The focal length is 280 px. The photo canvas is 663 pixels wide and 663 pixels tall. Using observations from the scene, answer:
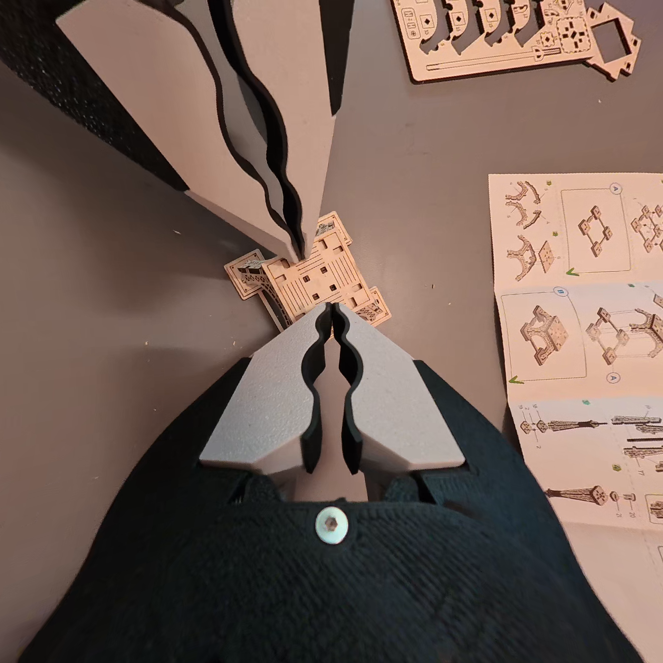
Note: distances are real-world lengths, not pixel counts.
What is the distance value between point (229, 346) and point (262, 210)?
0.329ft

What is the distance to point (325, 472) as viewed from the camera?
0.19 meters

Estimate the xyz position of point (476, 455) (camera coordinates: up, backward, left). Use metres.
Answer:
(-0.029, -0.065, -0.034)

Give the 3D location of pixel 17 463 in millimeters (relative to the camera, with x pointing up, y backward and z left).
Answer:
(-76, -159, 179)

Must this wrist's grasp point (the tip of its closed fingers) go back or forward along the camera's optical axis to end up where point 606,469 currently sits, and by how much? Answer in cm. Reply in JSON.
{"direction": "forward", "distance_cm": 2.9}

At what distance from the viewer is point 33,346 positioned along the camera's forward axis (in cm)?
16.2

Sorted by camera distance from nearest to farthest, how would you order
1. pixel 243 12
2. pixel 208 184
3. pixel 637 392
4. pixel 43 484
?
pixel 243 12 → pixel 208 184 → pixel 43 484 → pixel 637 392

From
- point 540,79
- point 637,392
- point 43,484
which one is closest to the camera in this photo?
point 43,484

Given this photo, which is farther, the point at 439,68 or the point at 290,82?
the point at 439,68

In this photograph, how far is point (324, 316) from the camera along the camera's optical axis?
12.1cm

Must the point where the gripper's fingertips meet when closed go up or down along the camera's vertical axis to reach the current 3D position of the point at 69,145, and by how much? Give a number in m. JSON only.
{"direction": "up", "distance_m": 0.097}

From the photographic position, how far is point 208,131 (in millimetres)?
84

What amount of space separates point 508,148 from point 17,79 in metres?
0.33

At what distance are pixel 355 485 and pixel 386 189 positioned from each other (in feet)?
0.70

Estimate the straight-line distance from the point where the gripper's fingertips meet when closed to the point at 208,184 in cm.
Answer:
8.0

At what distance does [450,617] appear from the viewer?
40 millimetres

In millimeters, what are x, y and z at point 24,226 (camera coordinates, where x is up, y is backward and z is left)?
(61, -162, 178)

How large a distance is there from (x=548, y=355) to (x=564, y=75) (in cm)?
23.3

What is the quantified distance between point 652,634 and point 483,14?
0.43m

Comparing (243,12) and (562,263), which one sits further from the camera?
(562,263)

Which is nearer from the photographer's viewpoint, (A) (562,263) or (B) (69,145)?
(B) (69,145)

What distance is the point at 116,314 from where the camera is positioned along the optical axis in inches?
6.69

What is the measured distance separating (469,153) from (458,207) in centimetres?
4.4

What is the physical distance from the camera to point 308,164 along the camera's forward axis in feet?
0.35

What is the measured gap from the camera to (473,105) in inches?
8.50

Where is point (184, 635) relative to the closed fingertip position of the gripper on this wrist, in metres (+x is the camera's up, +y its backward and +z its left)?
(-0.056, 0.114, 0.020)

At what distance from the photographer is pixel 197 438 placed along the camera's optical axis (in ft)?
0.23
